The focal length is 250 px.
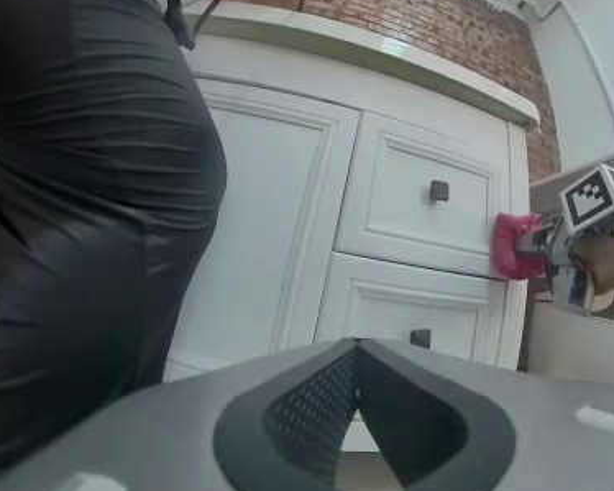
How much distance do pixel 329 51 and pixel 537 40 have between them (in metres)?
2.04

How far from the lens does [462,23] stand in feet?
3.07

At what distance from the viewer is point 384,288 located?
12.43 inches

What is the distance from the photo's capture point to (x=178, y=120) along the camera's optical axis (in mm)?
186

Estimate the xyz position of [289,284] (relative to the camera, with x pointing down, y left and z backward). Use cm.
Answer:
(5.0, 2.2, -31.8)

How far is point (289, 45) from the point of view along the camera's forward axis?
345 mm

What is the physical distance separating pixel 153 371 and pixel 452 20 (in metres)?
1.86

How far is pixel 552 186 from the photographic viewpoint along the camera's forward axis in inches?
18.63

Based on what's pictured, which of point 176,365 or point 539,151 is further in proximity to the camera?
point 539,151

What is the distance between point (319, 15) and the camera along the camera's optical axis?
884mm

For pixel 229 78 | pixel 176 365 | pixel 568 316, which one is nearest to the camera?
pixel 176 365

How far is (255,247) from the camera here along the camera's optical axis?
32.4 cm

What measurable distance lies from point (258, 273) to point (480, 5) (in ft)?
7.08

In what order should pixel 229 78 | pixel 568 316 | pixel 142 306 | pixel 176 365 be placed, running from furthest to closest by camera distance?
pixel 568 316 > pixel 229 78 > pixel 176 365 > pixel 142 306

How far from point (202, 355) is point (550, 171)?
1584 mm

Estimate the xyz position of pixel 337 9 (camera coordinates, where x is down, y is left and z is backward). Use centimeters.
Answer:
(-113.5, -9.3, -89.1)

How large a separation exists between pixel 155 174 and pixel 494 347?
48.5 cm

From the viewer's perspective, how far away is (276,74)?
13.66 inches

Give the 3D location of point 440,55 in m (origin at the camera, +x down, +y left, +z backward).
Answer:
(-0.946, -0.626, -0.898)

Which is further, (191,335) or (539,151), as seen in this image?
(539,151)

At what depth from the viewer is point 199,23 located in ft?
1.06

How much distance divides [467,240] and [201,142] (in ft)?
1.22

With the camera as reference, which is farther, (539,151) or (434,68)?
(539,151)
